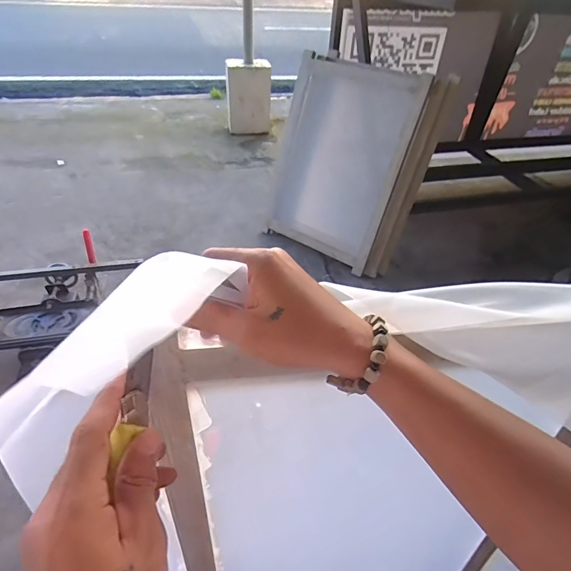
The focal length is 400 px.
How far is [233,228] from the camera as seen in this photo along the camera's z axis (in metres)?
1.738

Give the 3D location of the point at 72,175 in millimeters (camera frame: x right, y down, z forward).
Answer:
(-1160, -600, 2177)

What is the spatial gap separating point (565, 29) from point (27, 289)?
96.38 inches

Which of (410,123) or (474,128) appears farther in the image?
(474,128)

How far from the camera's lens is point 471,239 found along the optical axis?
1.634 meters

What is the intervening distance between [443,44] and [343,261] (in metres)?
1.121

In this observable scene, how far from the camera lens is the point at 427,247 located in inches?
67.53

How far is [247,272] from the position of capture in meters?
0.265

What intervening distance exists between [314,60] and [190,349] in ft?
4.766

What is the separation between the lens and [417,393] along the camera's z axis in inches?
10.10

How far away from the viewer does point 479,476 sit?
25.7 centimetres

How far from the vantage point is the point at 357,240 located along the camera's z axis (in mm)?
1474

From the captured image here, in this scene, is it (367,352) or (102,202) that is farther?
(102,202)

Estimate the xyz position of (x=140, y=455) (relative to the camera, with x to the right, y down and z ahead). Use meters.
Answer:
(-0.089, 0.104, 0.244)

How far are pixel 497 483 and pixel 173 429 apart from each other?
0.860ft

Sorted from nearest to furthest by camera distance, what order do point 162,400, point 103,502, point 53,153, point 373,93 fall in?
point 103,502 → point 162,400 → point 373,93 → point 53,153

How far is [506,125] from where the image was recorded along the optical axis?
7.426 ft

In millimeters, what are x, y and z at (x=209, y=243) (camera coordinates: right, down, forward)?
(-319, -176, 1669)

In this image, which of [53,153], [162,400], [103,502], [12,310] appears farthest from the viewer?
[53,153]

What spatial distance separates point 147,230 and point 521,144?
2250mm

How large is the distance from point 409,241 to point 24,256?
5.134 feet

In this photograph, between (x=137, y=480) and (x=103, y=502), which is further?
(x=137, y=480)

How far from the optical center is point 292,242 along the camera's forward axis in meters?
1.693
